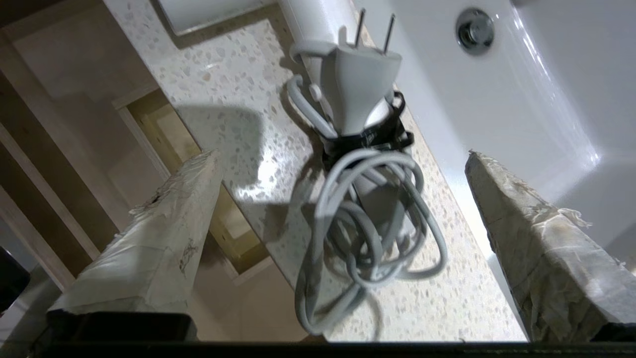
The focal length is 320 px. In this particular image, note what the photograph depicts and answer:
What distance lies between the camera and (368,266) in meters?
0.21

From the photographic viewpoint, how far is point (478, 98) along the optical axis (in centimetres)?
43.5

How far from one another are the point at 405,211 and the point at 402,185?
0.02 meters

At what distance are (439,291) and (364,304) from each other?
6.2 cm

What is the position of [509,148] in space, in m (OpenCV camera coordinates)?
(0.256, -0.041, 0.440)

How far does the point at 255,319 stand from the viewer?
73.8 centimetres

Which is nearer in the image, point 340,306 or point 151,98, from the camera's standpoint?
point 340,306

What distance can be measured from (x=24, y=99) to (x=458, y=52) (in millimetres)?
760

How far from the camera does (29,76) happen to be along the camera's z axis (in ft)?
1.97

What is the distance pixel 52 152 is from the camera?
0.61m

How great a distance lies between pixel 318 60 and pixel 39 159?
0.65m

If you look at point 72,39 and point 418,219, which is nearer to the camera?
point 418,219

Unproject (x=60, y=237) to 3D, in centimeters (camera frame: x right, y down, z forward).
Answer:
(-44.7, 10.1, 54.9)

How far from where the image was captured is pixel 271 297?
2.438ft

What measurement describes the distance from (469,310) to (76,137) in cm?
72.3

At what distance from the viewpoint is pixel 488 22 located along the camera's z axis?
42.2cm

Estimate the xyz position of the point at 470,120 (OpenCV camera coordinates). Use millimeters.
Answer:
(201, -79, 434)

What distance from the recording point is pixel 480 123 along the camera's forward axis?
1.430 feet

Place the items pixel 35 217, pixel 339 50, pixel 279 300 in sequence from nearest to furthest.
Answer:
pixel 339 50 → pixel 35 217 → pixel 279 300

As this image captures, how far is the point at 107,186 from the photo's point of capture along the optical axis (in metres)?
0.64

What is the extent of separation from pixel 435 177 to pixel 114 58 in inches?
25.79

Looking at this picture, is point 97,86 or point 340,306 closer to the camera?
point 340,306

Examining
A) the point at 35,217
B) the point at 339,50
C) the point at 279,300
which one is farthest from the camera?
the point at 279,300
